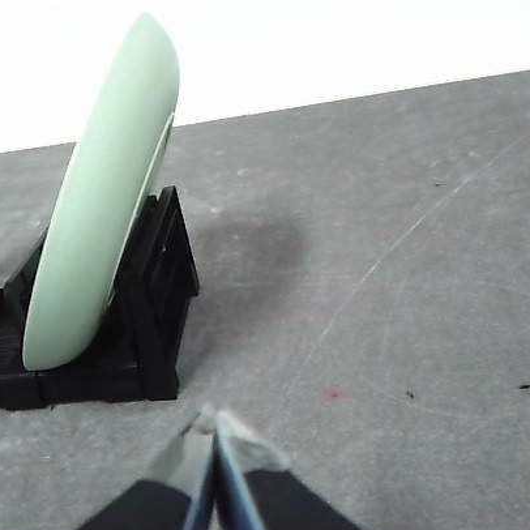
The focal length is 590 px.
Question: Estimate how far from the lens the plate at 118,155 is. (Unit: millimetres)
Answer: 241 mm.

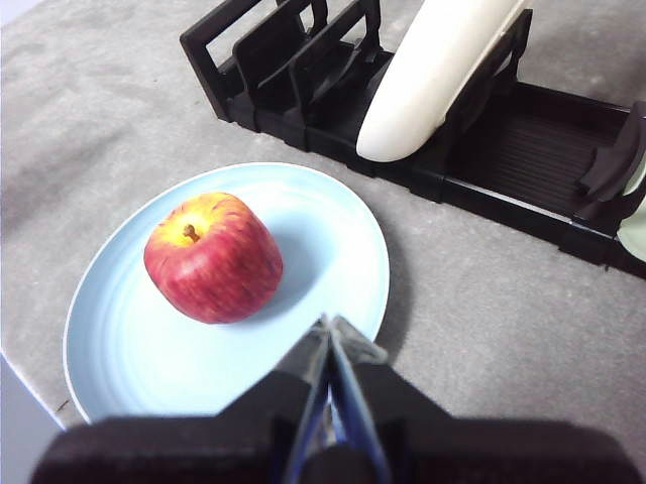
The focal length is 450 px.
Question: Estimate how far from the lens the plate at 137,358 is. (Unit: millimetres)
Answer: 281 mm.

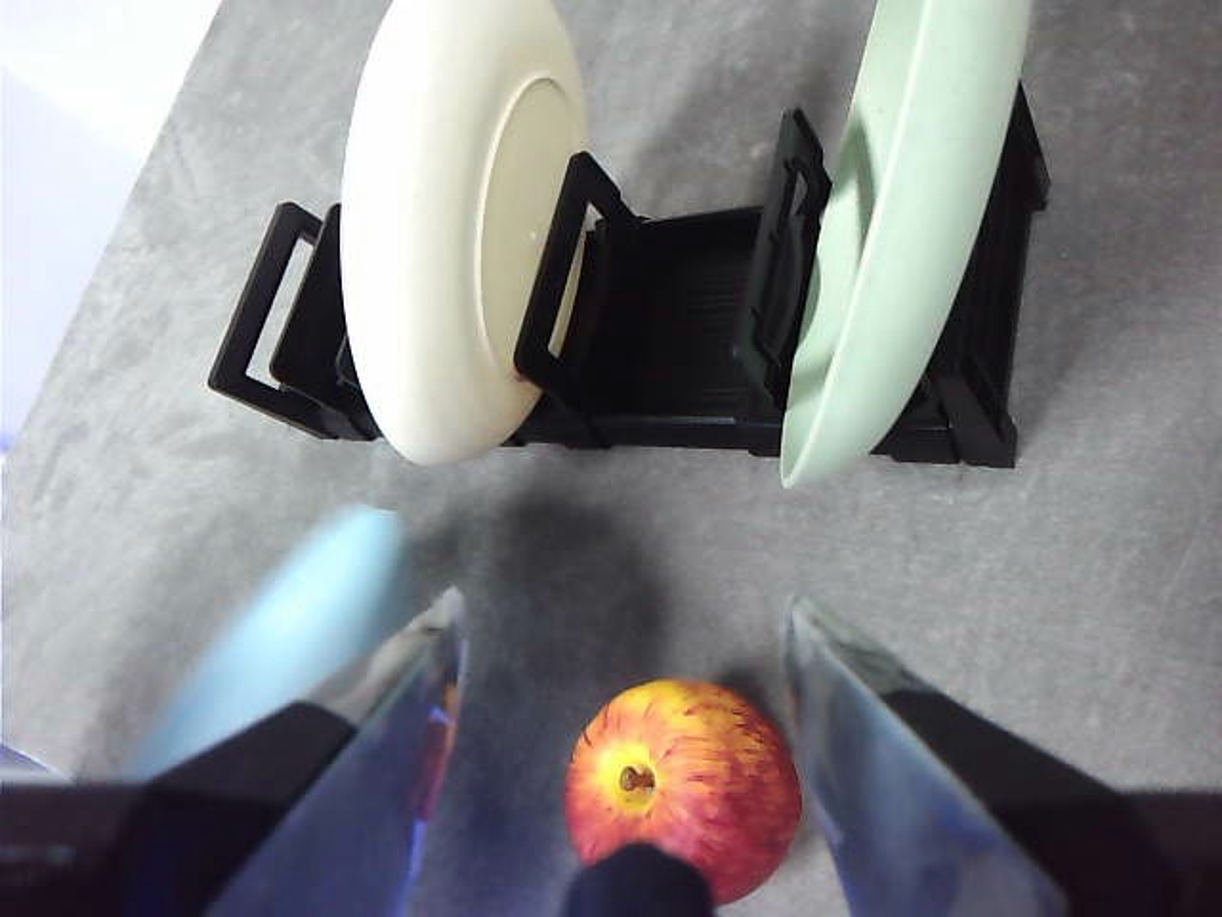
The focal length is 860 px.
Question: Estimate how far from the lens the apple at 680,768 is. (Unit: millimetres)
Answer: 261 mm.

